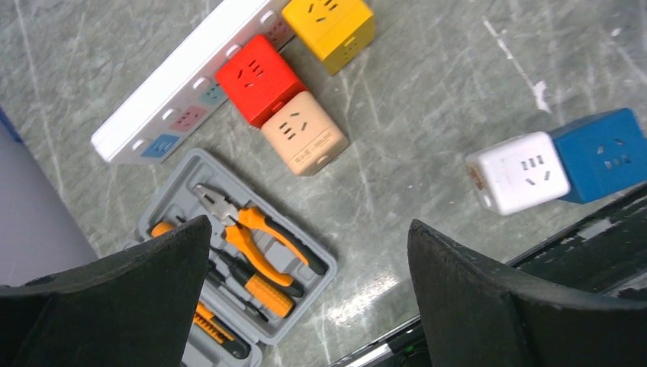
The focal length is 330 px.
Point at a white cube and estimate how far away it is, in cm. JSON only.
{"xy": [517, 173], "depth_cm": 27.0}
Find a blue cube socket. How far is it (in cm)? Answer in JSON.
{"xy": [600, 143], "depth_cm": 25.7}
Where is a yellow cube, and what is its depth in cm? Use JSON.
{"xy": [333, 23], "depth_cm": 28.1}
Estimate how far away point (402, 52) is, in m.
0.332
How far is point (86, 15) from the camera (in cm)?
38.0
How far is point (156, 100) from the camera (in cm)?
28.9
